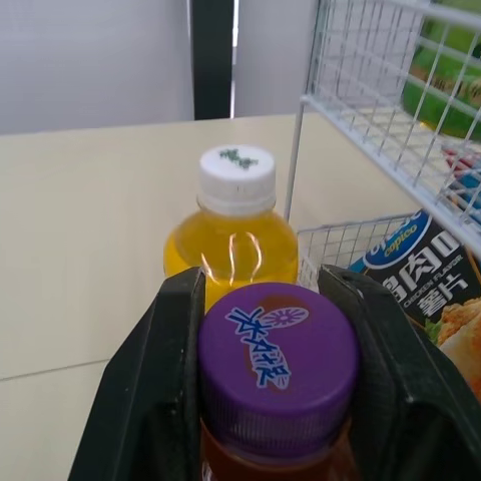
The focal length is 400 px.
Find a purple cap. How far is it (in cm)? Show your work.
Location: (280, 353)
Edge pixels: (278, 284), (278, 457)
Apparent size = 457 - 284 = 173 px
True size ~ 3.3 cm
Distance from the camera = focal length * true size / apparent size = 400 * 3.3 / 173 = 7.6 cm
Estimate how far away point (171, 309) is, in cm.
7.2
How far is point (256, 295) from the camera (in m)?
0.08
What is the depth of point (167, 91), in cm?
68.5
